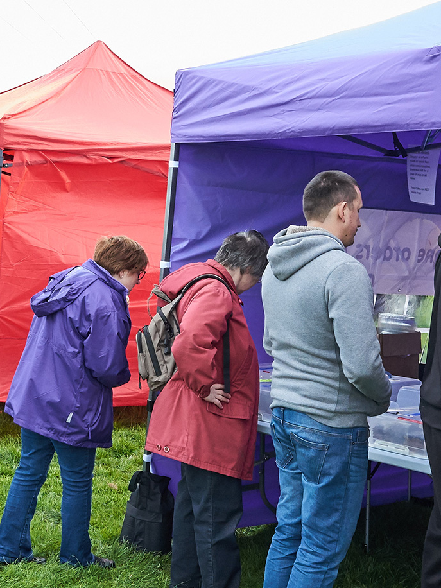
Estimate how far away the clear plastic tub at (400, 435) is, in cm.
305.3
